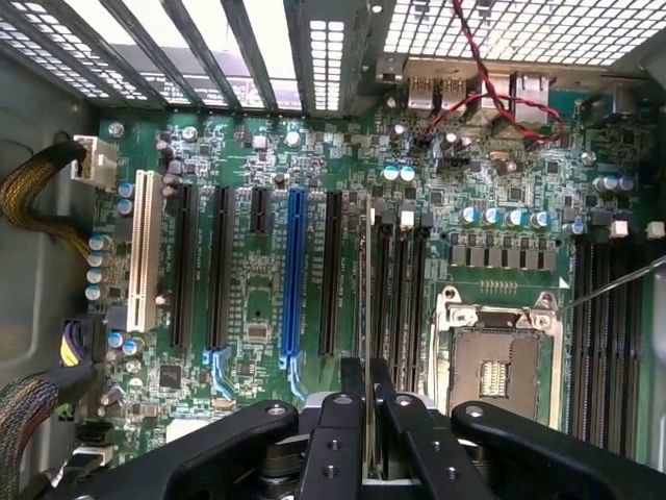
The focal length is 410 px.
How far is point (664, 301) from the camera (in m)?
0.232
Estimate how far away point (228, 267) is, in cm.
22.8
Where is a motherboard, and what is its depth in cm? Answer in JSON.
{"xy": [230, 285], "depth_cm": 23.2}
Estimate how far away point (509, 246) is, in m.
0.234
